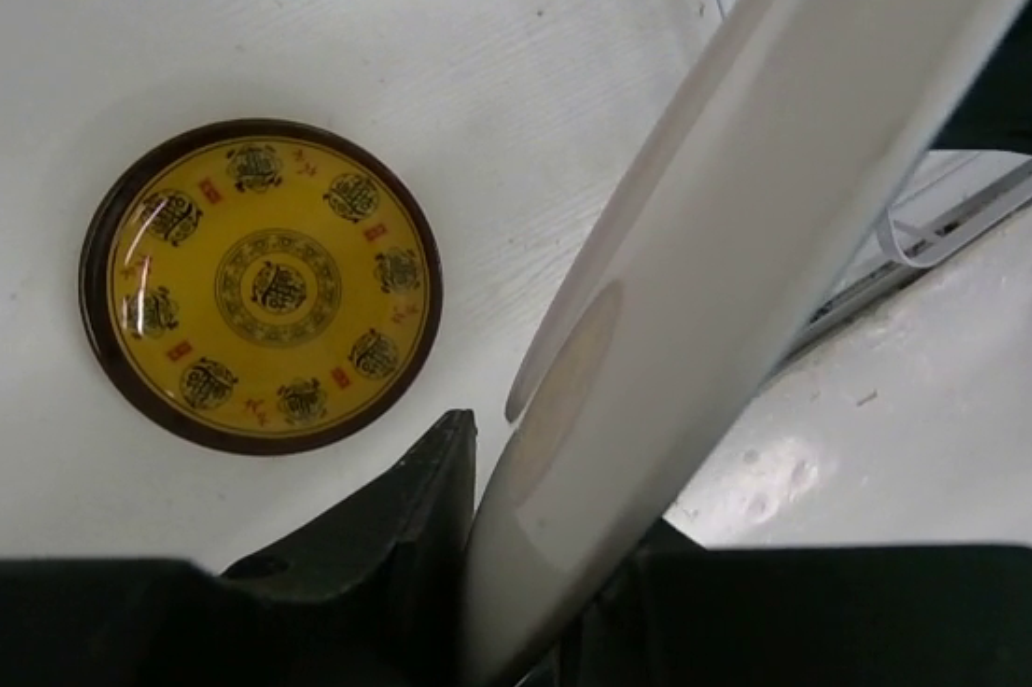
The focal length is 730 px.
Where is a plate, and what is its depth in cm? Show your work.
Location: (262, 282)
Edge pixels: (81, 287), (441, 287)
Apparent span = 441 − 81 = 360 px
Actual span ≈ 14.9 cm
Distance from the camera = focal length × actual span ÷ apparent span = 730 × 14.9 ÷ 360 = 30.2 cm
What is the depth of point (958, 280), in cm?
48.4
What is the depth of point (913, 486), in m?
0.526
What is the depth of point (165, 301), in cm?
31.4
